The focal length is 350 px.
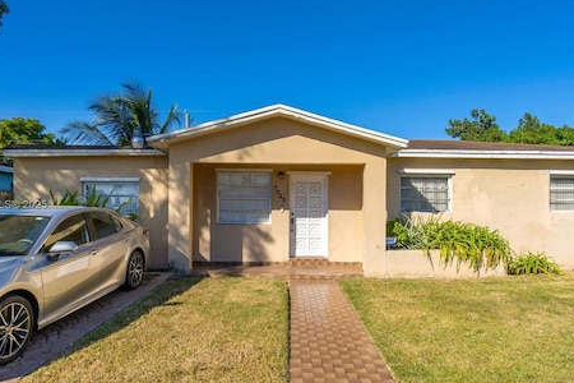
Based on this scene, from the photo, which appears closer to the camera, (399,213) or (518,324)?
(518,324)

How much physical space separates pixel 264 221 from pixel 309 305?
3.79 meters

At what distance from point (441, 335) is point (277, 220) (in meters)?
5.54

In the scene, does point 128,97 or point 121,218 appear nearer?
point 121,218

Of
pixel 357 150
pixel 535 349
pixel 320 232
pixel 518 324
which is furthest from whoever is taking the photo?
pixel 320 232

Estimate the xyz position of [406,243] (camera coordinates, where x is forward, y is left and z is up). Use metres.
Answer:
(8.58, -2.99, -1.30)

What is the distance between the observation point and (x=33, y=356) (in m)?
3.98

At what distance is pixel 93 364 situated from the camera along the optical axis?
12.4 ft

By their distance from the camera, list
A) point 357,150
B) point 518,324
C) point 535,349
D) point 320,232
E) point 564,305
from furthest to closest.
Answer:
point 320,232 → point 357,150 → point 564,305 → point 518,324 → point 535,349

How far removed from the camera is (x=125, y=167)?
9.05m

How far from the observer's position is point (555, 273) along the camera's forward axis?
8.54 meters

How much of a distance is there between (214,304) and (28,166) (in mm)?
6739

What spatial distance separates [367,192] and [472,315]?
345 cm

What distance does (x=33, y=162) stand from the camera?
29.8 ft

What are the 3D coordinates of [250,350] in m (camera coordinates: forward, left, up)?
(4.16, 0.44, -1.94)

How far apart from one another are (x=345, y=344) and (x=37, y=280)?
155 inches

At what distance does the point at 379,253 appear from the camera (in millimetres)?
7961

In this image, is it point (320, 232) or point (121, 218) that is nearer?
point (121, 218)

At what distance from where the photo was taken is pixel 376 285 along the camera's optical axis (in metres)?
7.30

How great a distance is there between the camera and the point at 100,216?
6097mm

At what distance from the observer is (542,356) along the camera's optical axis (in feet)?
13.2

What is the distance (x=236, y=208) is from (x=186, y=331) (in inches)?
198

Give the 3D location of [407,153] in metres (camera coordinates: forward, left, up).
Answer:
(8.95, -3.12, 0.96)
